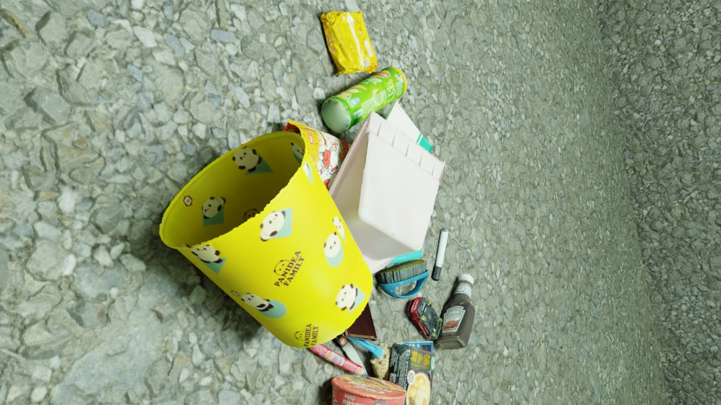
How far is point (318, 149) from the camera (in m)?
0.913
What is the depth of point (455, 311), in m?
1.195
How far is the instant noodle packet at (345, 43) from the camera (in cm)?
104.1
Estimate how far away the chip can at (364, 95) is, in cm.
104.0
